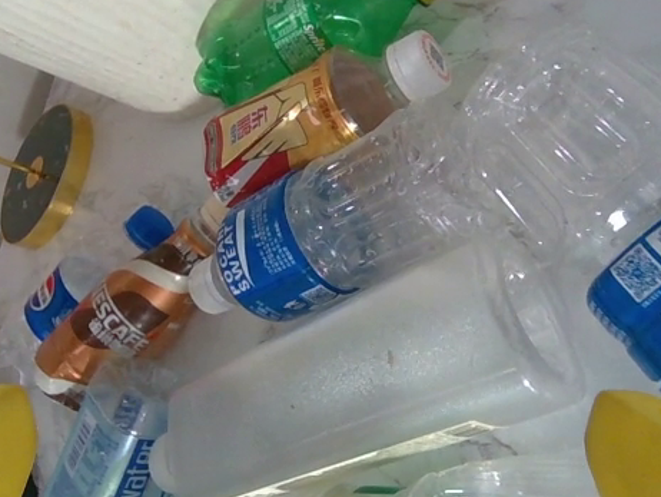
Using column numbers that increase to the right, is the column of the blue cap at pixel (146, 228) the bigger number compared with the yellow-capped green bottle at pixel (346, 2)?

no

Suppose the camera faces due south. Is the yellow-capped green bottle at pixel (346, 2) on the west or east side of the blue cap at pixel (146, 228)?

west

